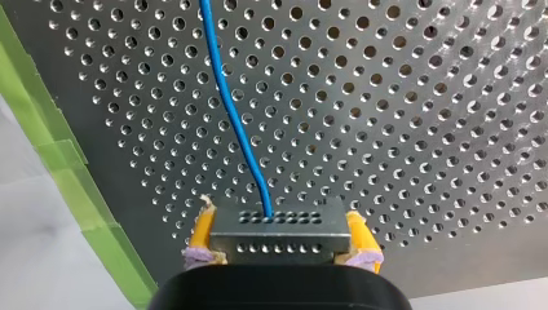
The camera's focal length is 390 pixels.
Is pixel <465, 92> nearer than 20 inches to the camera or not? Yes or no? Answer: Yes.
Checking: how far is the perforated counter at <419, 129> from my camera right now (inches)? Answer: 11.5 inches.
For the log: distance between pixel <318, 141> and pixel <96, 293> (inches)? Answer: 12.0 inches.
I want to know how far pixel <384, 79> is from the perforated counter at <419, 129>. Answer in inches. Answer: 1.9 inches.
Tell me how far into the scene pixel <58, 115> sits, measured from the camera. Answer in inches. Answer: 12.6 inches.
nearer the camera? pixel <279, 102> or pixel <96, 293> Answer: Pixel <279, 102>.
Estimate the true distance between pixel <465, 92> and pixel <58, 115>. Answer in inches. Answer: 12.4 inches.
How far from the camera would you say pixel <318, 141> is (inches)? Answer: 12.0 inches.
